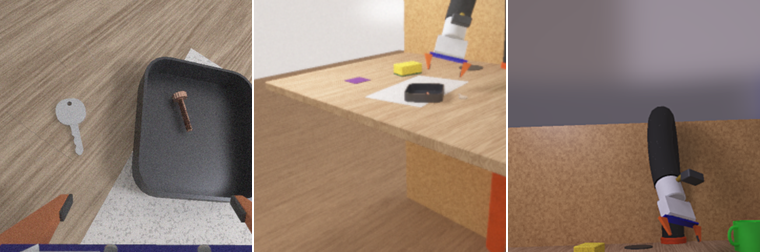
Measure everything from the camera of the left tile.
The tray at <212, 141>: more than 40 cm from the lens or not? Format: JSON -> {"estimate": false}
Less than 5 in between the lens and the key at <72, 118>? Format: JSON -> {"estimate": false}
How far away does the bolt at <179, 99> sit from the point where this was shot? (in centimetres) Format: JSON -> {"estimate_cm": 21.7}
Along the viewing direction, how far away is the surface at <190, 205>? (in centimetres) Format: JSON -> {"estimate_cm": 20.0}
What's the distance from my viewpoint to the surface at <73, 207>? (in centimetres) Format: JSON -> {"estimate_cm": 18.4}
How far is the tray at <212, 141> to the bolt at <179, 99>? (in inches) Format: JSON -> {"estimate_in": 2.0}
